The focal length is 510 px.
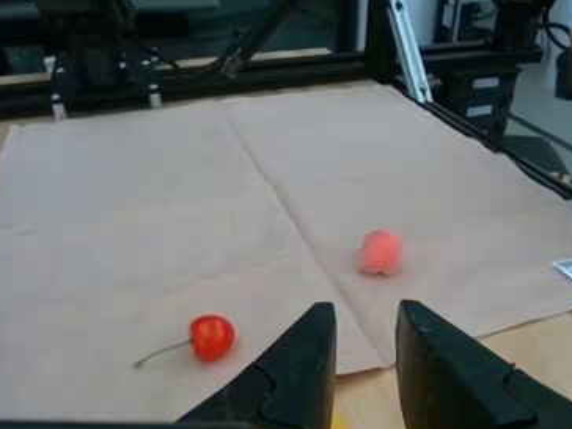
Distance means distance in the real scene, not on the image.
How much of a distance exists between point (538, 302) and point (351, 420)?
15.5cm

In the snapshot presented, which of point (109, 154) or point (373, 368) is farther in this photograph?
point (109, 154)

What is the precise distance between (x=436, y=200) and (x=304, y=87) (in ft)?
1.034

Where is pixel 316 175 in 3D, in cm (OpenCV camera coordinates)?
(2.9, -3.6, 47.0)

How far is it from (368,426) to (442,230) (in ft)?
0.625

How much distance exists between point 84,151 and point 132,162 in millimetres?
59

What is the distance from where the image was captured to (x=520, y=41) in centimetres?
77.3

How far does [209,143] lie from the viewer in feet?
1.740

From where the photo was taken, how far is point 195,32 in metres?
0.905

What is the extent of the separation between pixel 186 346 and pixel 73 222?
173mm

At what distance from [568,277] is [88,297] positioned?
0.321m

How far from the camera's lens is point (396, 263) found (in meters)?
0.339

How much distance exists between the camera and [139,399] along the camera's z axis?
262mm

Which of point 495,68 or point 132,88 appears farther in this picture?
point 495,68

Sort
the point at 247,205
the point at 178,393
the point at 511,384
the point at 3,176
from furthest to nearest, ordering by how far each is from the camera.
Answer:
the point at 3,176, the point at 247,205, the point at 178,393, the point at 511,384

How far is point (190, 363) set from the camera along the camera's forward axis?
0.281 meters

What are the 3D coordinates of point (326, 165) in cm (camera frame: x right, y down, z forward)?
(3.9, -4.6, 48.6)

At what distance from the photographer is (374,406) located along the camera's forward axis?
0.836 ft

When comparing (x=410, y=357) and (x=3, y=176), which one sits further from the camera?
(x=3, y=176)

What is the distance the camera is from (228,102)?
634 mm

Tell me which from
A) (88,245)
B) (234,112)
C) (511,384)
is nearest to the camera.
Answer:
(511,384)

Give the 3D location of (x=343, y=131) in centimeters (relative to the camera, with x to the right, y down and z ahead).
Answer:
(6.3, -9.1, 55.7)

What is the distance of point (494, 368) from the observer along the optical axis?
0.070m
